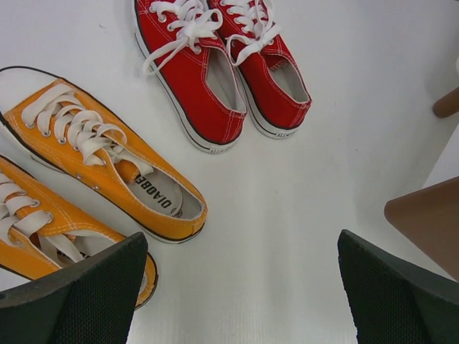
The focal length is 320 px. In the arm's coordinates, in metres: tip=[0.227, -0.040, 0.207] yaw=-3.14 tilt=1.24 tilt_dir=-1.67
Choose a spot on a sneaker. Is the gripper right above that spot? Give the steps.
Sneaker: pixel (34, 233)
Where the gripper would land: (190, 278)
Offset right in the image ~ -0.131 m
Offset up in the image ~ 0.025 m
Image right, in the arm's axes = (cos(yaw), sin(yaw)) = (cos(-3.14), sin(-3.14)) = (-1.000, -0.002)
Image up, in the arm's axes = (-sin(yaw), cos(yaw)) = (0.002, -1.000)
Move = offset right * image right + offset up * image up = -0.131 * (-1.000, -0.002) + 0.025 * (0.002, -1.000) = (0.131, -0.025) m
New position = tip + move = (0.227, -0.040) + (0.131, -0.025) = (0.358, -0.065) m
Length of the move = sqrt(0.131**2 + (-0.025)**2) = 0.133 m
Lined up (within 0.02 m)? 0.133 >= 0.02, so no
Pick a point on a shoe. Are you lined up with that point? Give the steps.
Shoe: pixel (52, 118)
Where the gripper would land: (190, 278)
Offset right in the image ~ -0.139 m
Offset up in the image ~ 0.133 m
Image right, in the arm's axes = (cos(yaw), sin(yaw)) = (cos(-3.14), sin(-3.14)) = (-1.000, -0.002)
Image up, in the arm's axes = (-sin(yaw), cos(yaw)) = (0.002, -1.000)
Move = offset right * image right + offset up * image up = -0.139 * (-1.000, -0.002) + 0.133 * (0.002, -1.000) = (0.139, -0.133) m
New position = tip + move = (0.227, -0.040) + (0.139, -0.133) = (0.366, -0.173) m
Length of the move = sqrt(0.139**2 + (-0.133)**2) = 0.192 m
Lined up (within 0.02 m)? 0.192 >= 0.02, so no
